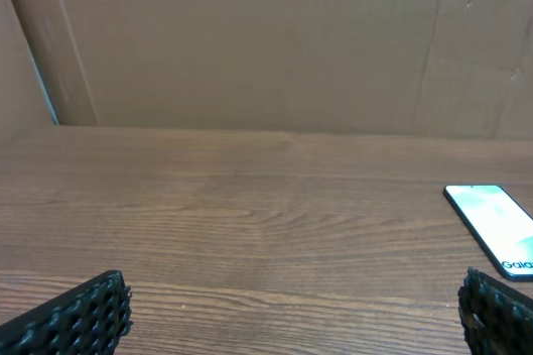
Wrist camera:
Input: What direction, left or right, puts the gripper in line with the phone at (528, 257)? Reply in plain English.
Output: For the phone, it's right.
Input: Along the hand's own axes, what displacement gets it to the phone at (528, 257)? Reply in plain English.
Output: Go 24.0 cm to the right, 14.3 cm down and 18.2 cm forward.
